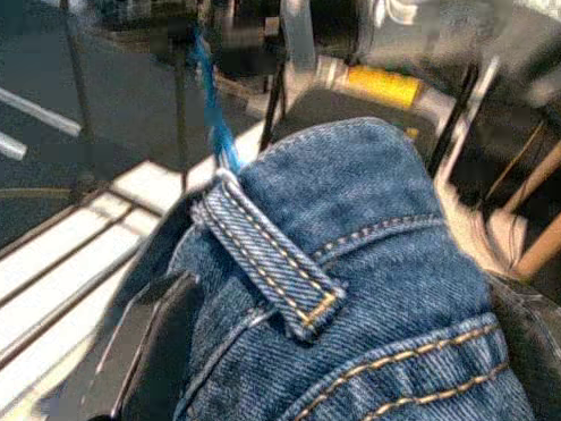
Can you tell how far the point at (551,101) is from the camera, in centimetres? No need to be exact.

23 centimetres

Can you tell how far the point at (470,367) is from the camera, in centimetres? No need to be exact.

9 centimetres

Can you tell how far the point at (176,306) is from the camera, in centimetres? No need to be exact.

9 centimetres

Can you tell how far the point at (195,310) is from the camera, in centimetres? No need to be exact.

9 centimetres

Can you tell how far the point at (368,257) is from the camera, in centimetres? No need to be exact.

10 centimetres

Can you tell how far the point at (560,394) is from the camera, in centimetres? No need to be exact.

7 centimetres

